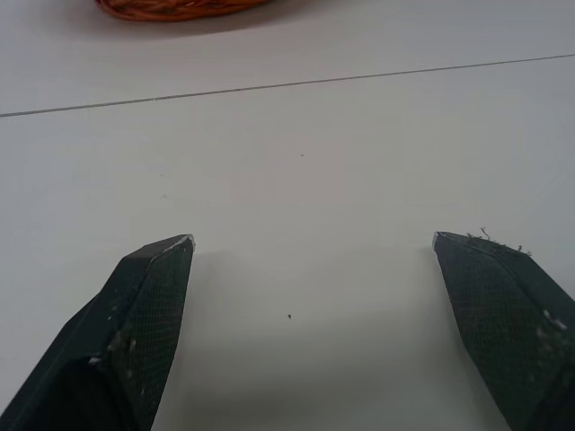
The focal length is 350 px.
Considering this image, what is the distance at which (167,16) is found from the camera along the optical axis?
260 mm

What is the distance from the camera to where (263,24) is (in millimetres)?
251

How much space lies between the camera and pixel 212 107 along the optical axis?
0.575ft

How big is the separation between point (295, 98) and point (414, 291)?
116mm

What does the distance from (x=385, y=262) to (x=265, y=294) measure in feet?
0.126

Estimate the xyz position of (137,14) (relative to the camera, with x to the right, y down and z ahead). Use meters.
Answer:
(-0.115, -0.155, 0.263)

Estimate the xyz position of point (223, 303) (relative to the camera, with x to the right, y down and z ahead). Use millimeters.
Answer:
(-19, 25, 100)

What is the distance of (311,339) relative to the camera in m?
0.094

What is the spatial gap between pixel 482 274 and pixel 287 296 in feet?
0.169

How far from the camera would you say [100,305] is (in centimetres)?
6.3

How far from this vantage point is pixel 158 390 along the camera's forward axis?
0.237 feet

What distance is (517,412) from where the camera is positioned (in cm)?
6.6

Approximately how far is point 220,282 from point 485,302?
7.0cm

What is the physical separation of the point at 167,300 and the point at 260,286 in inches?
1.25

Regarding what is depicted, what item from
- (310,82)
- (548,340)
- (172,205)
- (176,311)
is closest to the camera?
(548,340)

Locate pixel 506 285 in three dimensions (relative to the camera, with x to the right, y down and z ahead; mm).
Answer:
(43, 14, 69)

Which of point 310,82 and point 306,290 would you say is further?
point 310,82

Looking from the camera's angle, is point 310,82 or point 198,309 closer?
point 198,309

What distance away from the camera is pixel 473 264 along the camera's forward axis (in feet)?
0.266

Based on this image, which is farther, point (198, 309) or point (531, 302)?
point (198, 309)

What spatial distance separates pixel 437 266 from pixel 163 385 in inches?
3.26

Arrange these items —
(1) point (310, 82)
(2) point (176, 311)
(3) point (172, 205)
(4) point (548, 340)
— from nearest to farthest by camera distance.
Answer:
1. (4) point (548, 340)
2. (2) point (176, 311)
3. (3) point (172, 205)
4. (1) point (310, 82)

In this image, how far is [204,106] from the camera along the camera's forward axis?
0.176 meters
